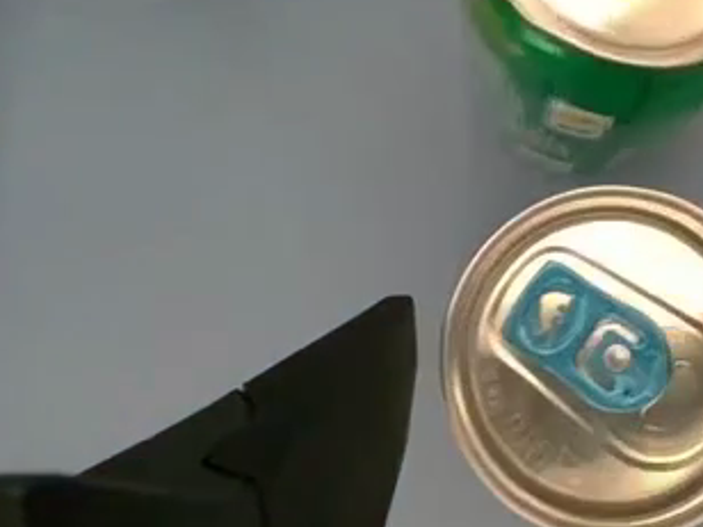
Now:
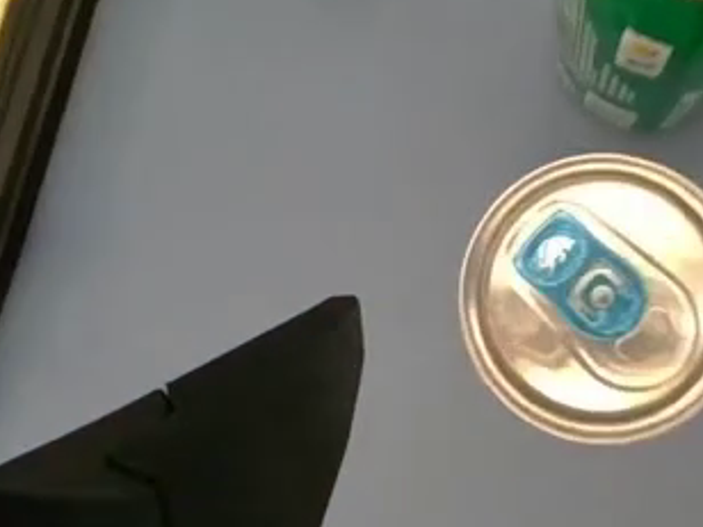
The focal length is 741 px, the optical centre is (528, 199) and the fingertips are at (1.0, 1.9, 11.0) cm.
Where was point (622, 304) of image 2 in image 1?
[642, 364]
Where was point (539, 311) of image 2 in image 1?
[543, 388]
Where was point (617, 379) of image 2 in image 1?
[650, 457]
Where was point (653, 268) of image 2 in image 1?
[671, 314]
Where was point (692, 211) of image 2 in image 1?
[702, 240]
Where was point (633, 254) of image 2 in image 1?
[644, 301]
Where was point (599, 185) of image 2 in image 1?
[590, 226]
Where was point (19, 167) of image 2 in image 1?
out of view
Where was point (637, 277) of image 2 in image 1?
[654, 328]
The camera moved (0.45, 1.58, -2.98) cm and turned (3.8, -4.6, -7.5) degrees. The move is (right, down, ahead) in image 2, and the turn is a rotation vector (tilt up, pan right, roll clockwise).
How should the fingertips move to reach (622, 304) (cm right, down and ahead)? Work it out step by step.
In image 1: (642, 364)
Lens distortion: small
With the camera's turn undone = (642, 364) rotated by (-3.8, 4.6, 7.5) degrees = (680, 437)
Parallax in y = 437 - 304 = 133 px
Pixels from centre = 437 - 199 = 238 px
Depth = (focal length × move down - pixels from centre × move ahead) / parallax = (741 × 1.58 - 238 × (-2.98)) / 133 = (1170.78 - (-709.24)) / 133 = 1880.02 / 133 = 14.1 cm
Right of the camera = (x - centre x) × depth / focal length = (622 - 528) × 14.1 / 741 = 1.8 cm
Down from the camera = (y - centre y) × depth / focal length = (304 - 199) × 14.1 / 741 = 2.0 cm
Offset = (right, down, depth) - fingertips = (1.8, 2.0, 14.1) - (1.0, 1.9, 11.0) = (0.8, 0.1, 3.1) cm
Between the fingers? no
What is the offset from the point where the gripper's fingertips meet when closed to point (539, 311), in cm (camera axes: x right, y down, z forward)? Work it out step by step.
In image 1: (543, 388)
Lens distortion: small
With the camera's turn undone = (543, 388) rotated by (-3.8, 4.6, 7.5) degrees = (575, 446)
Parallax in y = 446 - 311 = 135 px
Pixels from centre = 446 - 199 = 247 px
Depth = (focal length × move down - pixels from centre × move ahead) / parallax = (741 × 1.58 - 247 × (-2.98)) / 135 = (1170.78 - (-736.06)) / 135 = 1906.84 / 135 = 14.1 cm
Right of the camera = (x - centre x) × depth / focal length = (539 - 528) × 14.1 / 741 = 0.2 cm
Down from the camera = (y - centre y) × depth / focal length = (311 - 199) × 14.1 / 741 = 2.1 cm
Offset = (right, down, depth) - fingertips = (0.2, 2.1, 14.1) - (1.0, 1.9, 11.0) = (-0.8, 0.2, 3.1) cm
Between the fingers? no
